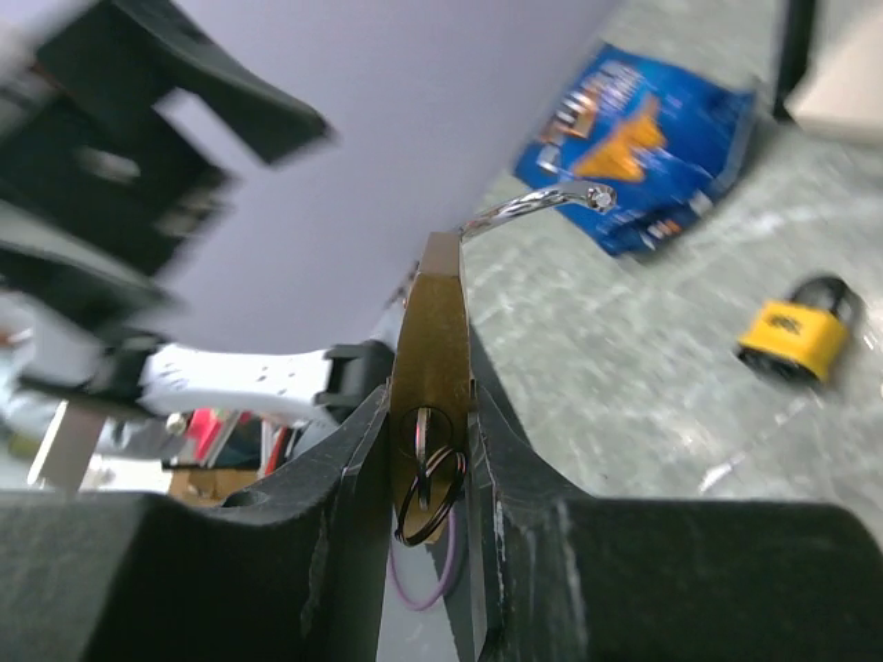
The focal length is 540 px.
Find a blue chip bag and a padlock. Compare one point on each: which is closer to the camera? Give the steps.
Blue chip bag: pixel (642, 127), depth ~ 48.2 cm
Padlock: pixel (798, 334), depth ~ 31.1 cm
Depths: 31.1 < 48.2
Answer: padlock
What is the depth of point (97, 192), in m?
0.240
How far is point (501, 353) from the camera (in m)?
0.587
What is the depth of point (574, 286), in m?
0.529
